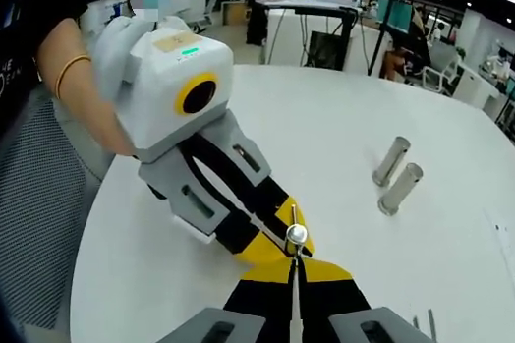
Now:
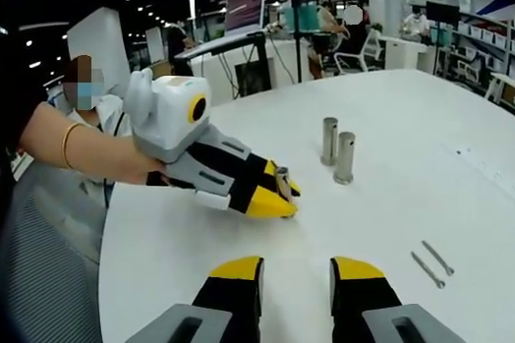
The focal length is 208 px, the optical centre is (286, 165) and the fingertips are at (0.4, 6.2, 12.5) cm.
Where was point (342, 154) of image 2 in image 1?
[400, 184]
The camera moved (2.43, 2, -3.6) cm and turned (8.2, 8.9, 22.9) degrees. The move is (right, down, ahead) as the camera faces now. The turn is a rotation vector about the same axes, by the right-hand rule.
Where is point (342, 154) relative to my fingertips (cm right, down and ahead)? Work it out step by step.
Match in image 1: (400, 184)
Lens distortion: too large to triangulate
Depth by eye ≈ 23.3 cm
Right of the camera = (x - centre x) · depth / focal length = (342 - 286) · 23.3 / 208 = 6.3 cm
Down from the camera = (y - centre y) · depth / focal length = (154 - 165) · 23.3 / 208 = -1.2 cm
From the fingertips = (right, down, depth) - fingertips = (6.3, -1.2, 23.3) - (0.4, 6.2, 12.5) = (5.9, -7.4, 10.8) cm
Between the fingers? no
